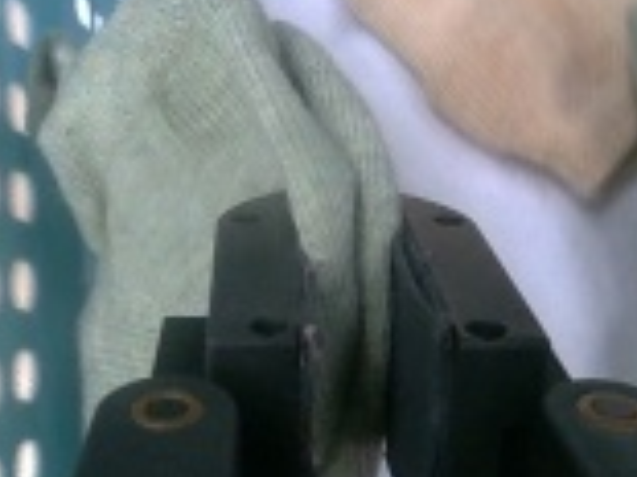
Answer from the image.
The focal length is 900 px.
Operator: distance from camera to the spot at <219, 76> in millimeters? A rough figure will do.
Robot: ~117 mm
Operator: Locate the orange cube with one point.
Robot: not in frame
Operator: Find the distance between the spot at <273, 88> and the camera. Measure in millimeters. A rough figure will do.
Robot: ~112 mm
Operator: Give me the range from the camera to the sage-green knit sock at <244, 125>. Measure in millimeters. A rough figure will do.
Robot: ~114 mm
